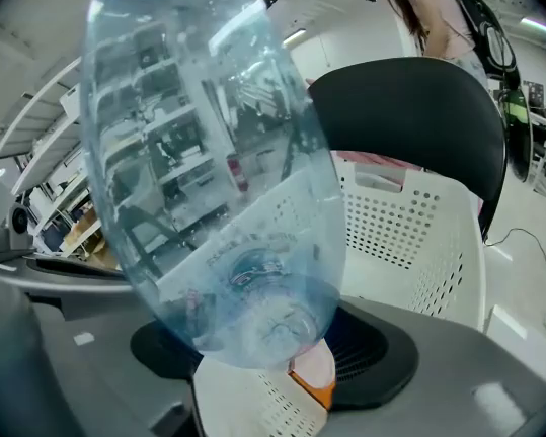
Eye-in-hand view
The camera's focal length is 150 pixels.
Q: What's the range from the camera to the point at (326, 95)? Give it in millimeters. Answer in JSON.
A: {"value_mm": 271}
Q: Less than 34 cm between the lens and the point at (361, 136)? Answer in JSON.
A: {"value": true}
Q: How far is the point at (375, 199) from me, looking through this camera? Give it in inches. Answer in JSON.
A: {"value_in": 9.1}
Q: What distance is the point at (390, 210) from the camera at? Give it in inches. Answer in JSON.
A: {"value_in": 8.6}
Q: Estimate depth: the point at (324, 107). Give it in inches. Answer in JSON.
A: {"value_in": 11.2}
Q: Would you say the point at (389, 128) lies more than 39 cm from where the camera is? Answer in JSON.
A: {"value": false}
